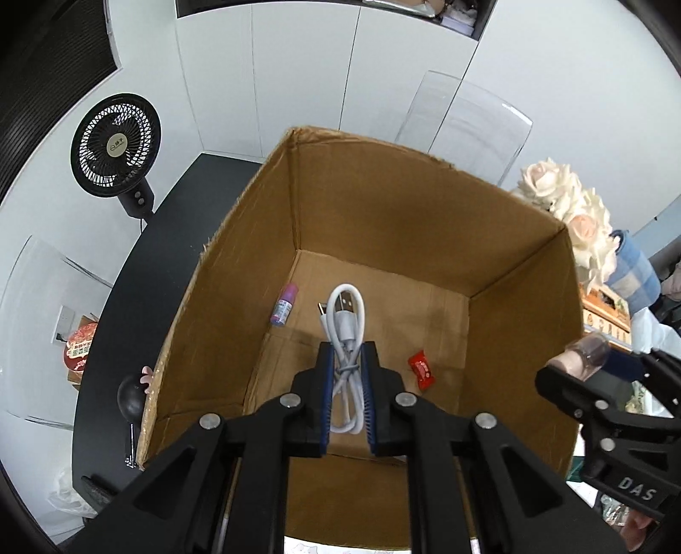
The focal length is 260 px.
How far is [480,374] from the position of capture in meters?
0.292

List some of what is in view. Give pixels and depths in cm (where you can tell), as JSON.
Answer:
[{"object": "open cardboard box", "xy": [383, 205], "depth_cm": 25.4}, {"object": "coiled white USB cable", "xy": [347, 328]}, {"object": "pink cap", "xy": [583, 358]}, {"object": "red candy", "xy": [422, 370], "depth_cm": 30.7}, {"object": "black desk fan", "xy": [115, 147]}, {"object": "small purple tube", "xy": [284, 305], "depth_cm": 32.2}]

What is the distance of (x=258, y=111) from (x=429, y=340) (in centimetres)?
124.8

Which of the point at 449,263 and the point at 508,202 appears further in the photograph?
the point at 449,263

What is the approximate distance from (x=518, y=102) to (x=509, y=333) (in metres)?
0.974

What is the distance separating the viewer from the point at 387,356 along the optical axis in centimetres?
33.2

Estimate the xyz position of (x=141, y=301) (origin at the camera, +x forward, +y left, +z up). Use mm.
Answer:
(323, 327, -33)

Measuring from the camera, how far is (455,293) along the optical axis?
1.246 feet

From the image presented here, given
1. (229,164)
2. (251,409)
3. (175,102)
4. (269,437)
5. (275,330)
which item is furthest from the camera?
(175,102)

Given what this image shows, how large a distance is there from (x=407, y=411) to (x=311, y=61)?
114.4 cm

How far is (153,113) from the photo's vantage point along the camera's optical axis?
35.8 centimetres

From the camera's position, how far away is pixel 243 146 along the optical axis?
124.8 centimetres

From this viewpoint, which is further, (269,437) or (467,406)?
(467,406)

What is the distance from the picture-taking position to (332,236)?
1.075 ft

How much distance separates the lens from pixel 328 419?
0.250 ft

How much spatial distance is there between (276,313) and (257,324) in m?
0.039

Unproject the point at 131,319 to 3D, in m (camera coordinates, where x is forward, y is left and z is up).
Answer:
(0.308, 0.343, -0.061)

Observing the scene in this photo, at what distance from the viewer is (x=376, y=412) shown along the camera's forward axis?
7.4cm
